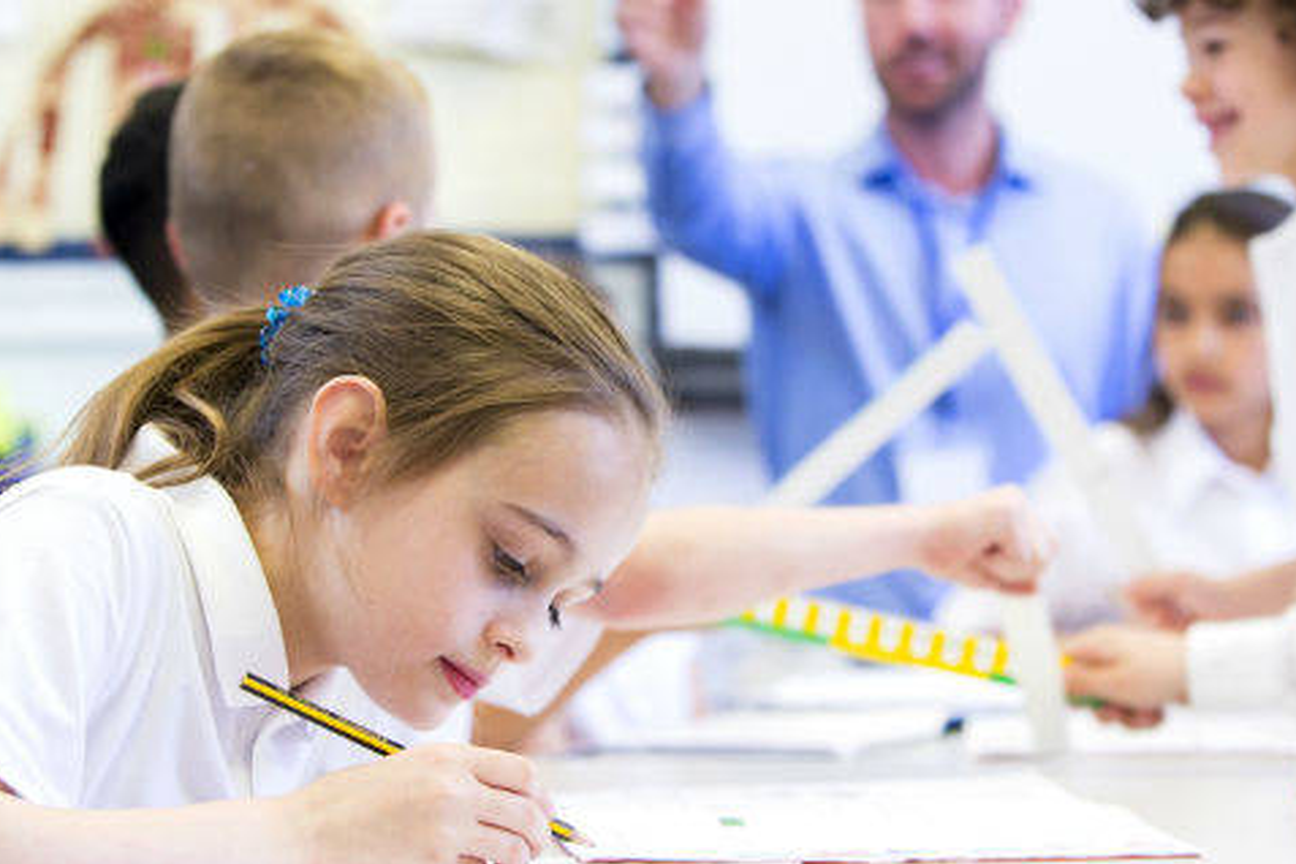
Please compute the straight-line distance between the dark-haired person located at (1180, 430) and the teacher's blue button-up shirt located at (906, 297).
32.2 centimeters.
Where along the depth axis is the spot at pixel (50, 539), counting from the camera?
133.4 centimeters.
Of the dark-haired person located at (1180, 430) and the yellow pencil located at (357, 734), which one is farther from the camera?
The dark-haired person.
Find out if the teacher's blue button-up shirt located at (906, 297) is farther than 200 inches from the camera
No.
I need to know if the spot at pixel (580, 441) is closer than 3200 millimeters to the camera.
Yes.
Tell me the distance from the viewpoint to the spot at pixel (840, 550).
173.6 centimeters.
